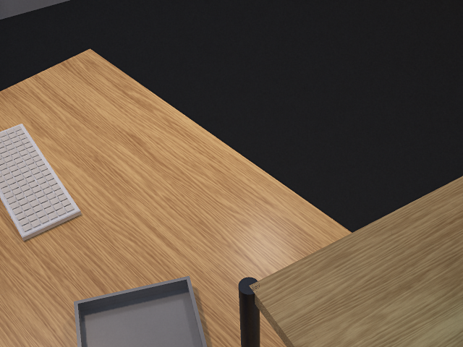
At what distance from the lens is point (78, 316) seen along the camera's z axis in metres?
1.145

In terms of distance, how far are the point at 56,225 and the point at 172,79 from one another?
6.192ft

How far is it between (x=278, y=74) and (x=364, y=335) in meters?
2.672

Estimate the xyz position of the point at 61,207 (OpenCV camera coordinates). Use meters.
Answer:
(-0.365, 0.072, 1.359)

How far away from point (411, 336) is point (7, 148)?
1.192 metres

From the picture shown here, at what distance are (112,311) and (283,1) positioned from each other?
2811 millimetres

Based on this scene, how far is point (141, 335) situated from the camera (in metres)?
1.144

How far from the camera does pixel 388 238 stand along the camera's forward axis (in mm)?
623

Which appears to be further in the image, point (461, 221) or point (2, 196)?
point (2, 196)

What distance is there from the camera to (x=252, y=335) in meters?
0.630

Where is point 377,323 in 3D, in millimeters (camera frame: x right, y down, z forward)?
(127, 131, 556)

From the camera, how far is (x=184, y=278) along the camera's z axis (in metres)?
1.198

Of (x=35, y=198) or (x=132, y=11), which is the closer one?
(x=35, y=198)

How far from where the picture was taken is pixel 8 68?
325.8 centimetres

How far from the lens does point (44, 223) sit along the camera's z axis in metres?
1.331

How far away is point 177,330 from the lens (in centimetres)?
114.9

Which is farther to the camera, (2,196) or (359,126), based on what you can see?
(359,126)
